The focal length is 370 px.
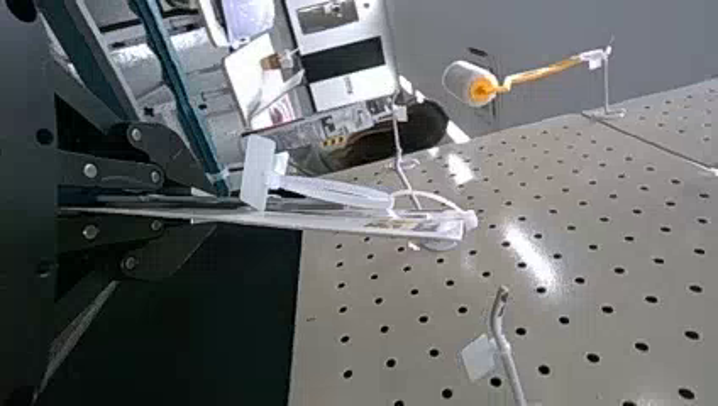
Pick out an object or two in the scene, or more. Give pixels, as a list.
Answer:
- scissors (337,217)

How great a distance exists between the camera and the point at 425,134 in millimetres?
1532

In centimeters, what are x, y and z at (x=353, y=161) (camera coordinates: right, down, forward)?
(-5.1, -17.3, 160.5)

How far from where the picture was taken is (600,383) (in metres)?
0.199

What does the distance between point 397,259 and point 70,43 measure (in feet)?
1.111

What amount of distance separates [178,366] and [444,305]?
0.724 ft

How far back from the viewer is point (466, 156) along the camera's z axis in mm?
477

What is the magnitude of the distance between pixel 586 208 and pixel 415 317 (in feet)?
0.625

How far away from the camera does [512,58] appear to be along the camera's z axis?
10.999 feet

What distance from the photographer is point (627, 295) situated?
0.793 feet

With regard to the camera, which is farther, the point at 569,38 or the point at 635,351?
the point at 569,38

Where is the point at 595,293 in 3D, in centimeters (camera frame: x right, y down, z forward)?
(15.7, 6.3, 24.8)

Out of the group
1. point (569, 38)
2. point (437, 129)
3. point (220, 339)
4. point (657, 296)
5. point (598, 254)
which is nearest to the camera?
point (657, 296)

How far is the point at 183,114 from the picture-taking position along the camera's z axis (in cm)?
21.4

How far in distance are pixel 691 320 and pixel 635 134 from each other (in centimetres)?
28.4

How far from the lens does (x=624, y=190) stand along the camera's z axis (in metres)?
0.339

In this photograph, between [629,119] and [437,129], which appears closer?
[629,119]

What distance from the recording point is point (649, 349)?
208 mm
